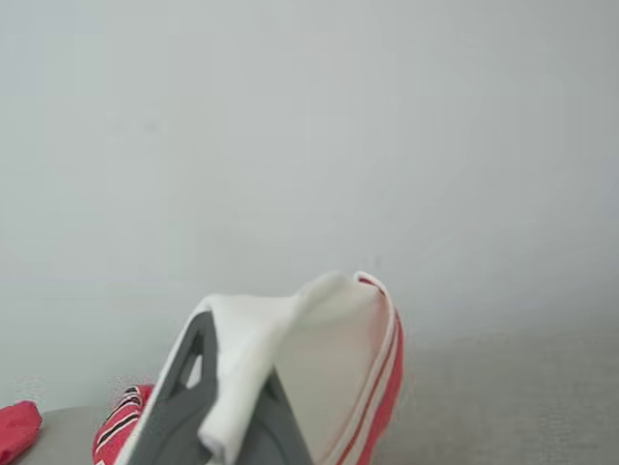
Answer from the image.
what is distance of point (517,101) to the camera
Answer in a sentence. The z-distance from the camera to point (517,101) is 45.8 cm.
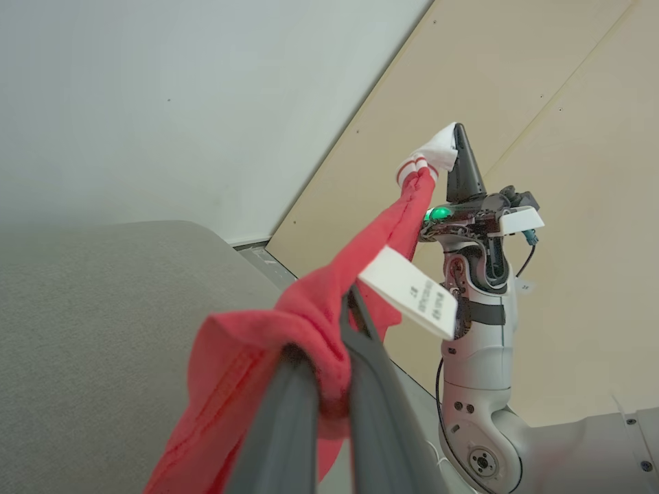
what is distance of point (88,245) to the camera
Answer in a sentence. The z-distance from the camera to point (88,245) is 49.2 cm.
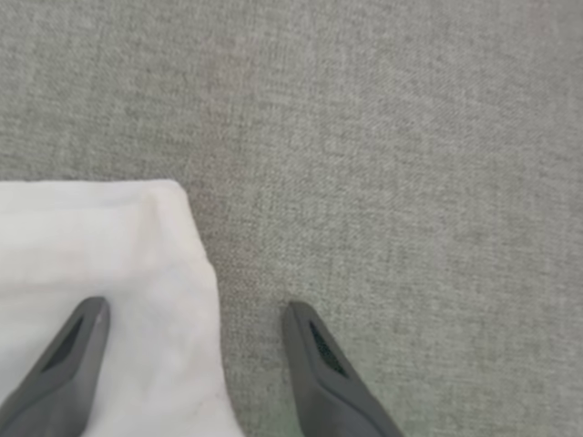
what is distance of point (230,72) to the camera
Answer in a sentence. The z-distance from the camera to point (230,72) is 11.8 cm.
